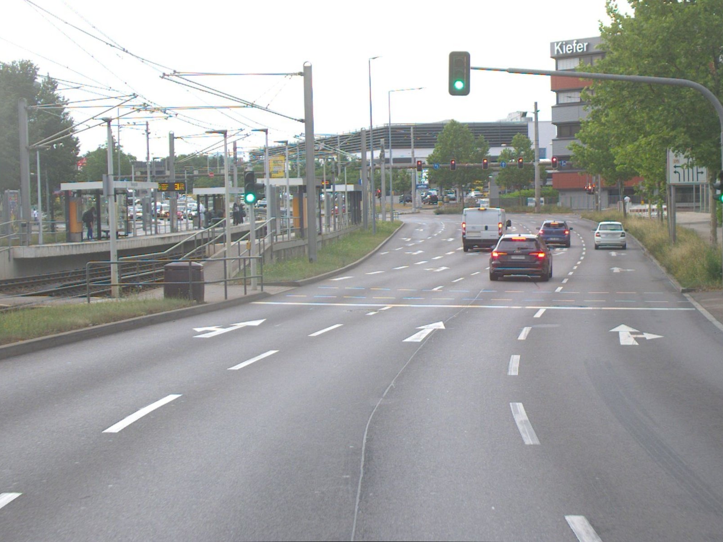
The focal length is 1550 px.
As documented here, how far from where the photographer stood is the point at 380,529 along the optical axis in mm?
8377

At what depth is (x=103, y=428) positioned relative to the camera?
1264 cm

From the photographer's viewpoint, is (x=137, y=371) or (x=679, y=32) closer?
(x=137, y=371)

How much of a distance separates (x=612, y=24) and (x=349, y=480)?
3989 centimetres

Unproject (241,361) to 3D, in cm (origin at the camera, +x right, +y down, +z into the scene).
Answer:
(-150, 113, 1947)

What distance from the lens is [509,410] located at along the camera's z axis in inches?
558

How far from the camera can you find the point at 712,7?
45.9 m

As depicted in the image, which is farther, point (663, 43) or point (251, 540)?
point (663, 43)

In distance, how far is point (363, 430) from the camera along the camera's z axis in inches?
495

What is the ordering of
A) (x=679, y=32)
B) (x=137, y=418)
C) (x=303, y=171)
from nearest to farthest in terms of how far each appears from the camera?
(x=137, y=418) → (x=679, y=32) → (x=303, y=171)

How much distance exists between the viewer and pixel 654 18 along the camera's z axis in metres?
48.2

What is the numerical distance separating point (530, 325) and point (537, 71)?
36.6 ft

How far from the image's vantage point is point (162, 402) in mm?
14927

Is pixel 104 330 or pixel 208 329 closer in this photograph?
pixel 104 330

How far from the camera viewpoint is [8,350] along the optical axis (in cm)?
1918

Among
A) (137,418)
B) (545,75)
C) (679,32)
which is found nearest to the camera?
(137,418)

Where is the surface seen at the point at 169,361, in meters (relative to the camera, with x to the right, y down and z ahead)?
(-2.42, 1.13, 19.52)

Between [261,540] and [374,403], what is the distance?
681 cm

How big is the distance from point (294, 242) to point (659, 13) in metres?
16.5

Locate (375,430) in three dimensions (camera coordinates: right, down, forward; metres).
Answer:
(0.11, 1.29, 12.66)

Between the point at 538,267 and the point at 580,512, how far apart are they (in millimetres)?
36970

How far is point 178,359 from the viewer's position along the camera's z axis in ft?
63.8

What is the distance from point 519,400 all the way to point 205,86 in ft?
140
